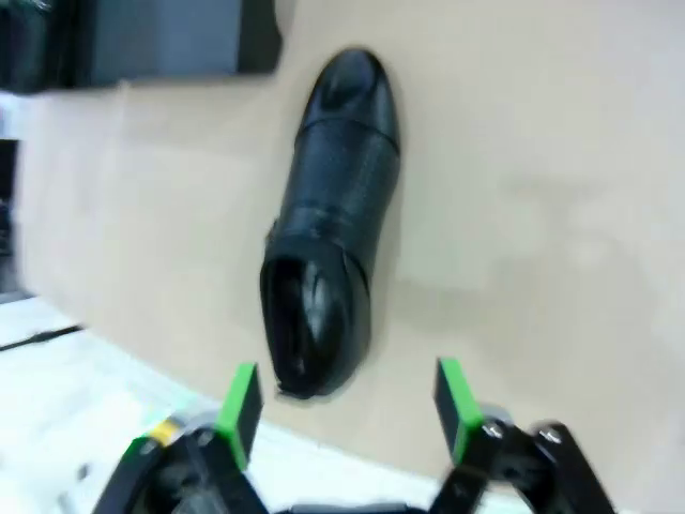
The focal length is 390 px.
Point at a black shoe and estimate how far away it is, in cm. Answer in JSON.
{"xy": [317, 270], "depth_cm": 23.2}
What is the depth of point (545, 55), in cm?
24.5
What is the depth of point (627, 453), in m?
0.261
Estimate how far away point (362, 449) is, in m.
0.353
